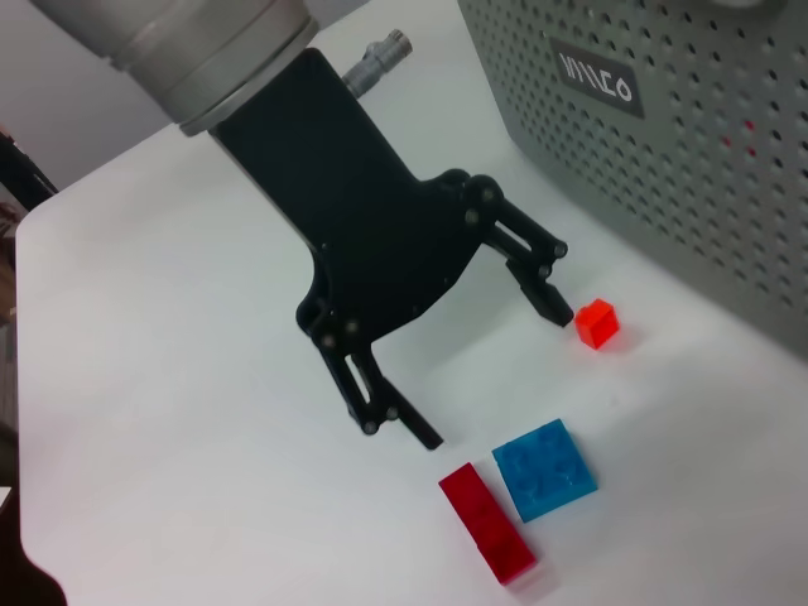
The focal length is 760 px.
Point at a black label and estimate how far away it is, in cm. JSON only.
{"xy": [604, 78], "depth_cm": 28.9}
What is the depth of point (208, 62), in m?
0.21
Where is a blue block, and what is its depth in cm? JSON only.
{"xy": [543, 467], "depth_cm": 30.2}
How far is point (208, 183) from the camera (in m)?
0.59
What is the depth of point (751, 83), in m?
0.22
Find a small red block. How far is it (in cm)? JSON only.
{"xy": [506, 554], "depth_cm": 28.4}
